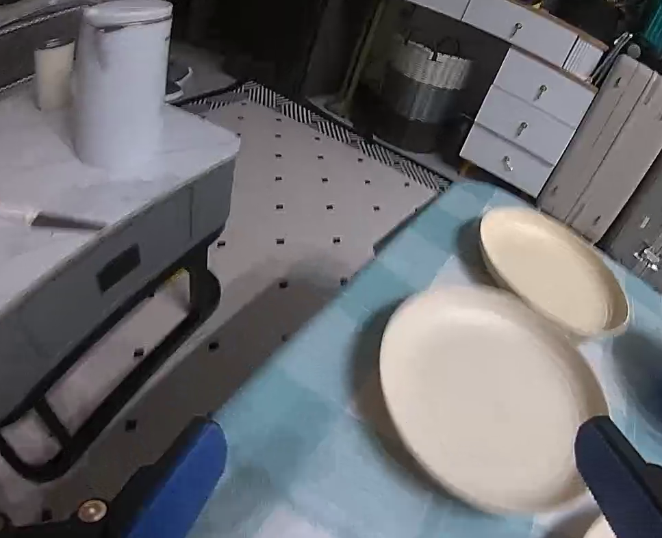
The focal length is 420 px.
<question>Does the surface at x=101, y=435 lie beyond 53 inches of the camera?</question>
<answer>no</answer>
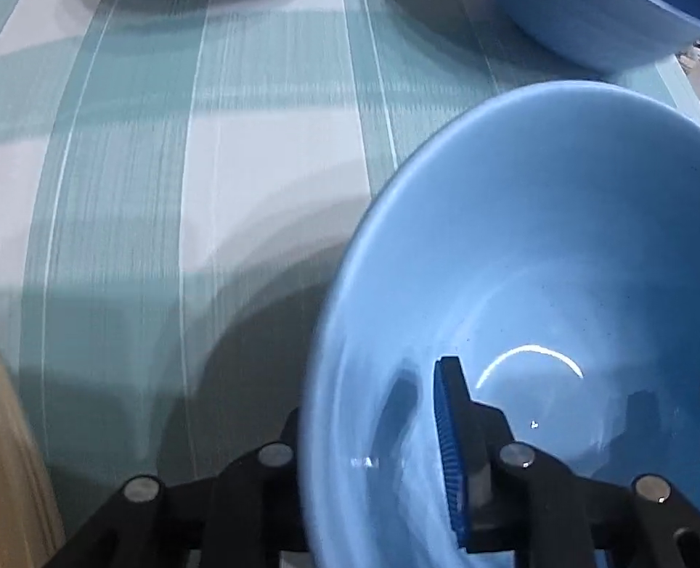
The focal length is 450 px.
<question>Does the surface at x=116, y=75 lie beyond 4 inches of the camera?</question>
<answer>yes</answer>
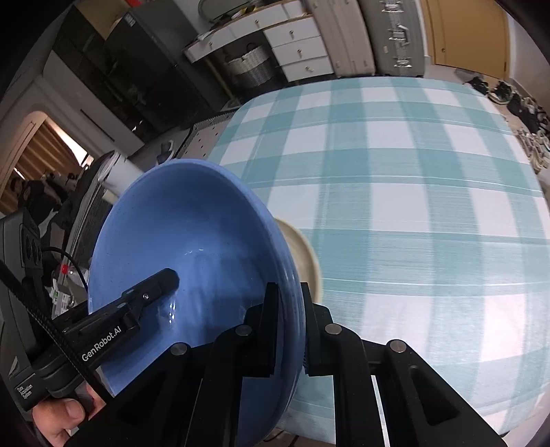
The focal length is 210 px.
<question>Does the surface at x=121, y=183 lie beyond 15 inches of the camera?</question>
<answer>yes</answer>
